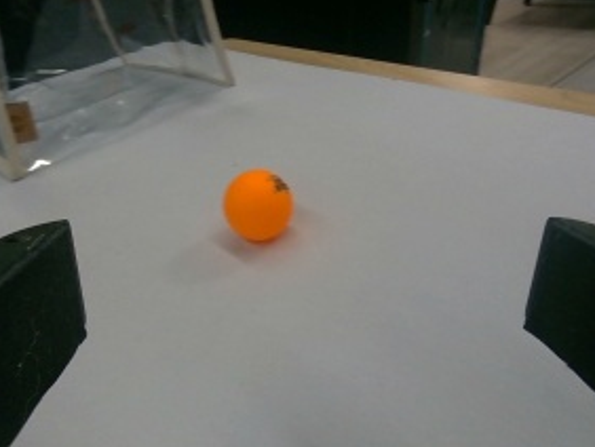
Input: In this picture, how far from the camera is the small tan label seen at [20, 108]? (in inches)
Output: approx. 14.1 in
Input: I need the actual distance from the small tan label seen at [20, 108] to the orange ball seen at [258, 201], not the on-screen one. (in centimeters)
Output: approx. 23.5 cm
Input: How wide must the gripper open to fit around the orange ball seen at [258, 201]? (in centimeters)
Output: approx. 3.7 cm
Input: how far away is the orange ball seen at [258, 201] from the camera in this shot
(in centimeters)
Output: approx. 24.7 cm
